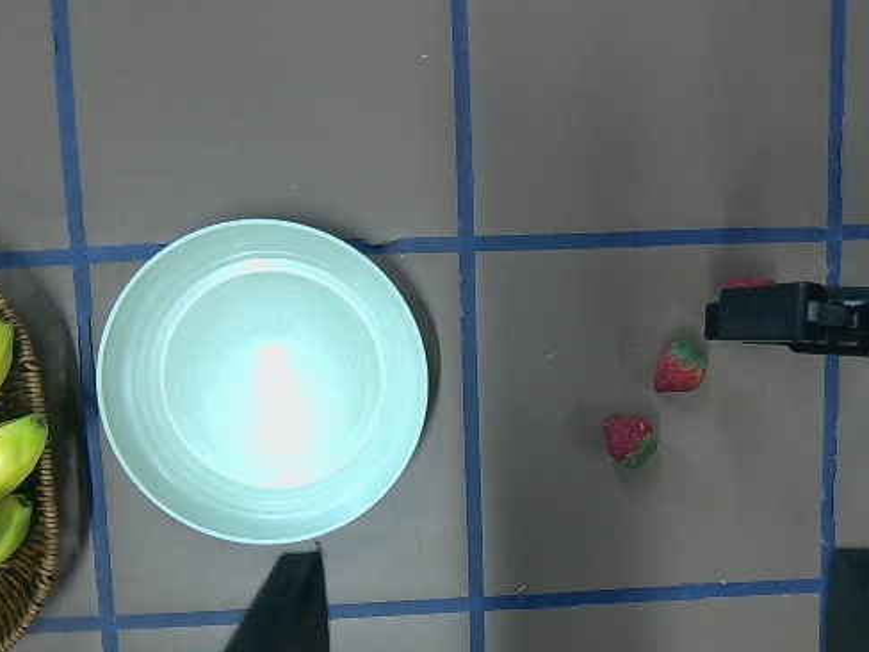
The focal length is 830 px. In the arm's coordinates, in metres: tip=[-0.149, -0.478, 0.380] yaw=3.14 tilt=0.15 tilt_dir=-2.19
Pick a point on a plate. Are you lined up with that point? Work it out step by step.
Plate: pixel (264, 378)
Going straight down, the gripper lands at: (496, 376)
Gap right in the image ≈ -0.144 m
Gap up in the image ≈ 0.003 m
Image right, in the arm's axes = (cos(yaw), sin(yaw)) = (cos(3.14), sin(3.14)) = (-1.000, 0.002)
Image up, in the arm's axes = (-sin(yaw), cos(yaw)) = (-0.002, -1.000)
Move = gap right · image right + gap up · image up = -0.144 · (-1.000, 0.002) + 0.003 · (-0.002, -1.000) = (0.144, -0.003) m
Goal = tip + move = (-0.149, -0.478) + (0.144, -0.003) = (-0.005, -0.481) m
Length of the move = √(0.144² + (-0.003)²) = 0.144 m
Lined up (within 0.02 m)? 0.144 ≥ 0.02, so no
